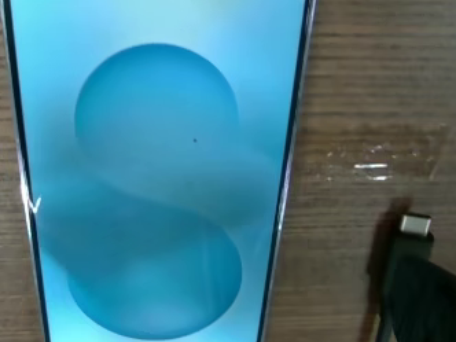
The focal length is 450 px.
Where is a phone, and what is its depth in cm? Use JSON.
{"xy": [158, 10], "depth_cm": 10.4}
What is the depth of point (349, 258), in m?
0.145
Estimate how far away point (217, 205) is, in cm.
12.4
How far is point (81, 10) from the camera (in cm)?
10.3
